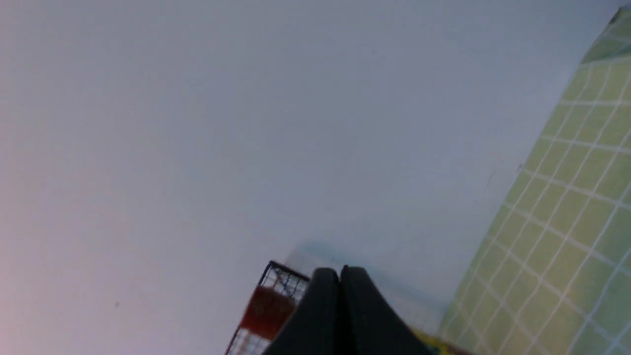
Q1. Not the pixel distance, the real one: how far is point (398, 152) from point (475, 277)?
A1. Just about 19.2 cm.

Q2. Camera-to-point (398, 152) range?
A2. Approximately 56.4 cm.

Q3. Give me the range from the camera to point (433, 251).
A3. About 59.0 cm.

